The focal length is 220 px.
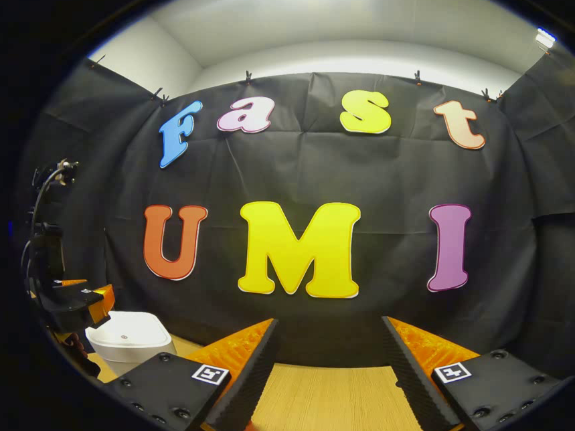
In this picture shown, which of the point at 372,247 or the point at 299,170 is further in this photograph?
the point at 299,170

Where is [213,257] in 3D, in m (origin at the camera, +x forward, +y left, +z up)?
(0.662, 0.246, -0.151)

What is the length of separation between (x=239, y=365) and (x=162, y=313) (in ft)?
2.751

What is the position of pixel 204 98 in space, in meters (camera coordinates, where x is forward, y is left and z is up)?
(0.902, 0.468, 0.682)

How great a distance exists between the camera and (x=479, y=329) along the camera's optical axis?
0.406 m

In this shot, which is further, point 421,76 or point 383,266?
point 421,76

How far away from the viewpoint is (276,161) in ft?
2.315

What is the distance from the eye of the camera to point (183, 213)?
72.4cm

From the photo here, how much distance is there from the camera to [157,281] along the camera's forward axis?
0.684 meters

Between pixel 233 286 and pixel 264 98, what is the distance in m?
0.846

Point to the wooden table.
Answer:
(330, 394)

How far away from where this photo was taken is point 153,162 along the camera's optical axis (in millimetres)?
851

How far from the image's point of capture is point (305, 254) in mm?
599

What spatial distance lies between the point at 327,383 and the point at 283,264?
480 millimetres

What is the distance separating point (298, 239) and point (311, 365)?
516 mm

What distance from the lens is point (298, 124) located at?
75.3cm

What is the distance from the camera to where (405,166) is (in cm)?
61.5
